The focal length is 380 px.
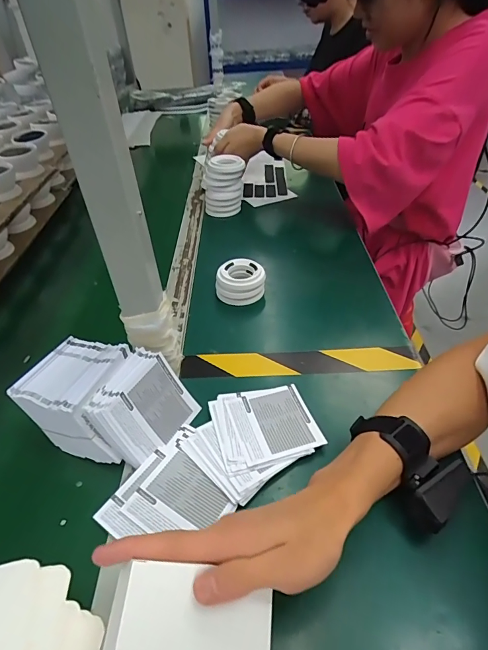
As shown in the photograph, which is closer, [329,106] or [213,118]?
[329,106]

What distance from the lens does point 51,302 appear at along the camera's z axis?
844 millimetres

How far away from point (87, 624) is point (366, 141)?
2.382ft

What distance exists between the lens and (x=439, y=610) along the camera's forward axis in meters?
0.540

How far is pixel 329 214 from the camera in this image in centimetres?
82.4

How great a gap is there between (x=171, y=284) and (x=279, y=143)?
1.168 feet

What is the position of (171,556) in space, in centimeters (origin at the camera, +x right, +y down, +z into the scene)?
(-4.6, 14.7, 24.5)

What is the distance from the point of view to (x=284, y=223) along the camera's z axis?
2.730 feet

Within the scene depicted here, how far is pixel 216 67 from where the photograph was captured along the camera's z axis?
2054 millimetres

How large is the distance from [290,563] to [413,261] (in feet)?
2.587

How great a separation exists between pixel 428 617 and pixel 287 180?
935 mm

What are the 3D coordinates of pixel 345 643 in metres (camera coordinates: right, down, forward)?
(0.143, 0.448, 0.542)

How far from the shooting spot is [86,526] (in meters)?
0.681

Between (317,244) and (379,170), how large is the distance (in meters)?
0.207

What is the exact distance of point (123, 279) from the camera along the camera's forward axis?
0.379 m

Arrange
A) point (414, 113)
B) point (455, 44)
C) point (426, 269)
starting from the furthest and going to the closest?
1. point (426, 269)
2. point (455, 44)
3. point (414, 113)

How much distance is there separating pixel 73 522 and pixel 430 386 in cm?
63.4

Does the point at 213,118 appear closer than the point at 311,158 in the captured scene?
No

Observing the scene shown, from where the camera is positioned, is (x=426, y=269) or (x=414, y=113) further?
(x=426, y=269)

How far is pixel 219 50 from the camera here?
1.973 m

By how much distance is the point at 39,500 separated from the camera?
0.681 m

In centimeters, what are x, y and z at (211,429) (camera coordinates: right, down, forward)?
(-3.5, 11.1, 41.1)

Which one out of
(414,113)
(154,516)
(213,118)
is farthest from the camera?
(213,118)
